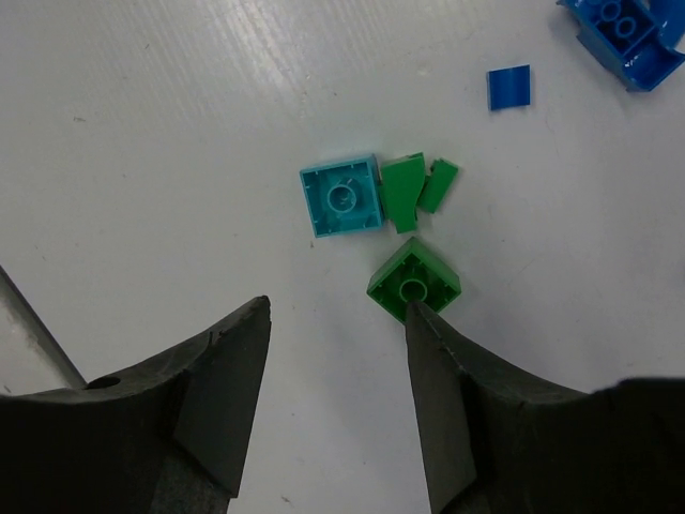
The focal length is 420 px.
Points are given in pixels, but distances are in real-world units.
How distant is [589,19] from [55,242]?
291mm

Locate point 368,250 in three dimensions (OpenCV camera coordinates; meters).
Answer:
(0.009, -0.002, 0.217)

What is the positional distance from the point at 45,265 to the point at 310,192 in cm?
18.6

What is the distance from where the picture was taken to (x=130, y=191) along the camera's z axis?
0.745ft

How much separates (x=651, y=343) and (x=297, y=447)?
21.5cm

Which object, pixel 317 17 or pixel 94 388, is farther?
pixel 317 17

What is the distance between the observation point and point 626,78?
0.16 m

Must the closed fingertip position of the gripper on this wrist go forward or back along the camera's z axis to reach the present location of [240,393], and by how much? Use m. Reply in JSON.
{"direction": "back", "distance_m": 0.035}

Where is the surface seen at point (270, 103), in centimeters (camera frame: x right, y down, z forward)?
(-3.8, -7.1, 19.8)

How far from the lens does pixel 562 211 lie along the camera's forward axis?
194 millimetres

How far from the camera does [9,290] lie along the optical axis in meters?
0.27

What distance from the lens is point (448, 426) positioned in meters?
0.08

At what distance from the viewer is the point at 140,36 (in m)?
0.20

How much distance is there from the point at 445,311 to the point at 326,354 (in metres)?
0.07

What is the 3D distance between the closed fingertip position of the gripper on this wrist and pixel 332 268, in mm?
76

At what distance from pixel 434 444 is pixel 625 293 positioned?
156 mm

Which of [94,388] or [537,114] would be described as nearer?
[94,388]

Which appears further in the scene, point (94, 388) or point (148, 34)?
point (148, 34)

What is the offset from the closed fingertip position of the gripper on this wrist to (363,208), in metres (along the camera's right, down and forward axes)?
(0.011, -0.039, 0.041)

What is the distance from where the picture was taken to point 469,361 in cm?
8.8

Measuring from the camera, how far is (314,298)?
232 mm

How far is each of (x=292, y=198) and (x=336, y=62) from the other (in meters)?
0.07

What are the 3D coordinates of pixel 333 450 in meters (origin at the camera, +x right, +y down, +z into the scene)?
(-0.011, 0.127, 0.271)

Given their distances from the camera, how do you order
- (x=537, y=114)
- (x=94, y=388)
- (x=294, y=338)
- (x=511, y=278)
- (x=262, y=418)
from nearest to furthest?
(x=94, y=388), (x=537, y=114), (x=511, y=278), (x=294, y=338), (x=262, y=418)

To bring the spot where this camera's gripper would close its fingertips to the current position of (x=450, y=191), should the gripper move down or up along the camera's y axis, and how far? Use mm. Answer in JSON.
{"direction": "up", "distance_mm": 49}

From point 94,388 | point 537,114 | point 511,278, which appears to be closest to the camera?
point 94,388

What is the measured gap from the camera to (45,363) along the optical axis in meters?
0.28
